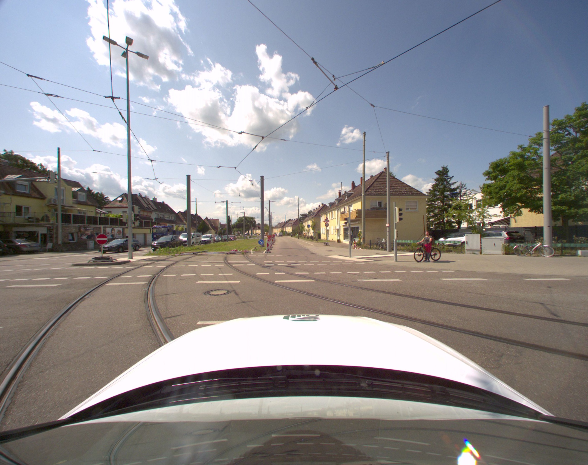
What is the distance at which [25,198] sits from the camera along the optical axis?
2578 cm

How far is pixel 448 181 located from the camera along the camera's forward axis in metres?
42.6

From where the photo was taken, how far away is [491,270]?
30.8 ft

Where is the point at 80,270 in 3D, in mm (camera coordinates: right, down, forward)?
(-10054, 1774, 10183)

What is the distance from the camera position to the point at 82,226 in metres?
26.7

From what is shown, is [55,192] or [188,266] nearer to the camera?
[188,266]

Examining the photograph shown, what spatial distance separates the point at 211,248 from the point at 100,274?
17627 millimetres

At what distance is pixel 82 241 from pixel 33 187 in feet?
30.1

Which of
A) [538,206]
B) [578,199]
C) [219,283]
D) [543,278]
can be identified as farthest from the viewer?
[538,206]

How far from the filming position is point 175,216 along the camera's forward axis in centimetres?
6404

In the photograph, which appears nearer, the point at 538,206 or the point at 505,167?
the point at 538,206

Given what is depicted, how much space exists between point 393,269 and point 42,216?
40470 millimetres

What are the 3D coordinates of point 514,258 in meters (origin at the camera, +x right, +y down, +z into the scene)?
(12.35, 1.54, 12.53)

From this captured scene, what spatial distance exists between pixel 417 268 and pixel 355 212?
1732 cm

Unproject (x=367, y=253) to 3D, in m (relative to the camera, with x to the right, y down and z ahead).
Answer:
(5.55, 1.77, 17.59)

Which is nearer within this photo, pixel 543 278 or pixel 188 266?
pixel 543 278

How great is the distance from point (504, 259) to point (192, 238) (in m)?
31.8

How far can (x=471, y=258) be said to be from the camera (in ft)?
43.1

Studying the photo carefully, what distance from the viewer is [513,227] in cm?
2048

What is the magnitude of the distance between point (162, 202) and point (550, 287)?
249 feet

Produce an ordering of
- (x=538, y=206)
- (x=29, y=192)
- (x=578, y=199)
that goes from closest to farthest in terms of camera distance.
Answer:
1. (x=578, y=199)
2. (x=538, y=206)
3. (x=29, y=192)

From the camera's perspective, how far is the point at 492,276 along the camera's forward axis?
807cm

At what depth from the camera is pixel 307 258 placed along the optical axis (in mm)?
14902
